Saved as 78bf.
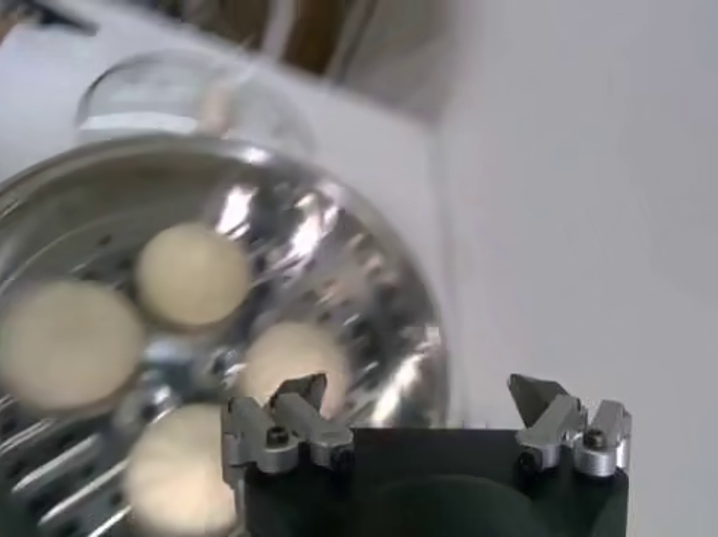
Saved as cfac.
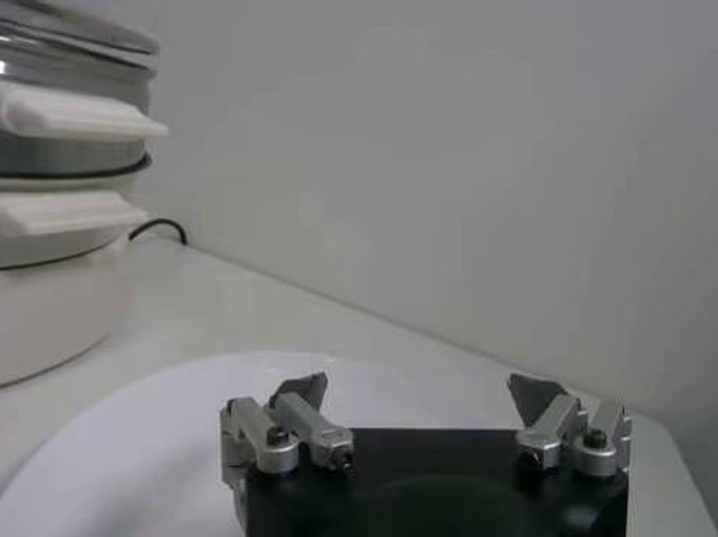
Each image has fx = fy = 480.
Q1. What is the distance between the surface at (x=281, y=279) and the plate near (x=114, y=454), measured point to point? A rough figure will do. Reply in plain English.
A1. They're about 14 in apart.

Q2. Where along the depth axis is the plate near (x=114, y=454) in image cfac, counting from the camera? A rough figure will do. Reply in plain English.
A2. About 11 in from the camera.

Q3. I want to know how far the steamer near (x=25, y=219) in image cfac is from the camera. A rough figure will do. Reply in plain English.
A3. Close to 11 in.

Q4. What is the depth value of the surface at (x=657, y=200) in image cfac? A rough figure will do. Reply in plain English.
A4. I'd estimate 17 in.

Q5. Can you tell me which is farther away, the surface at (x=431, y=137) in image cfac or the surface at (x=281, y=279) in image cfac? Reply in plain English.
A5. The surface at (x=281, y=279) in image cfac lies farther out.

